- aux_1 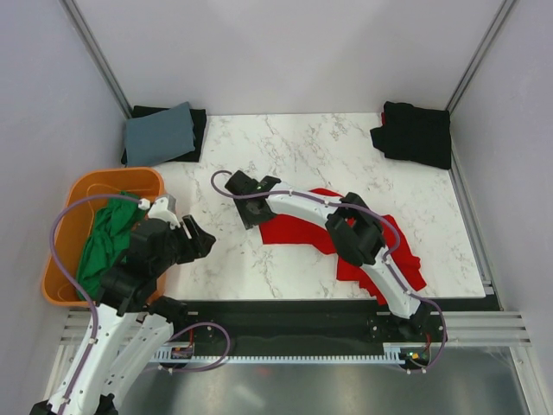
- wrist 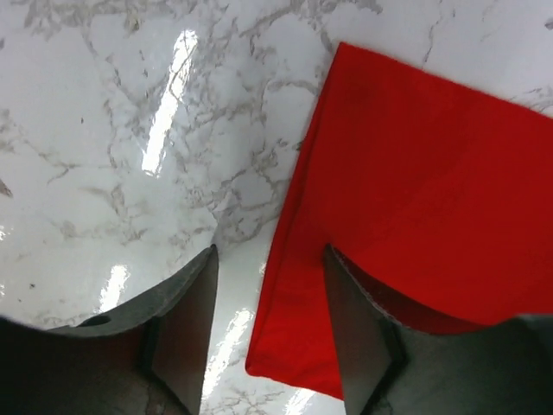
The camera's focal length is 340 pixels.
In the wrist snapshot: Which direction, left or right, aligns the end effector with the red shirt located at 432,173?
right
